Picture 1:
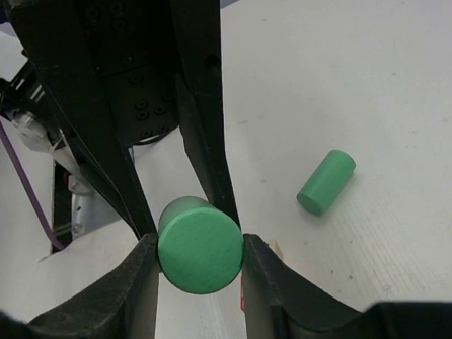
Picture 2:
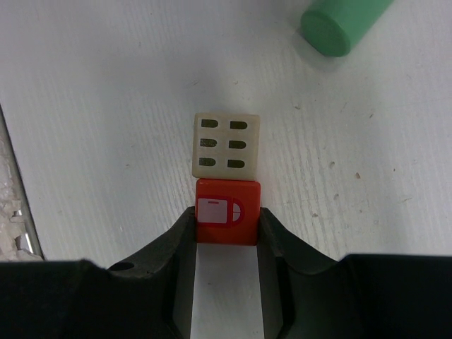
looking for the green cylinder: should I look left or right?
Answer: Right
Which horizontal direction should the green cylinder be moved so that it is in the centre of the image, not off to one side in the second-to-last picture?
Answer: Left
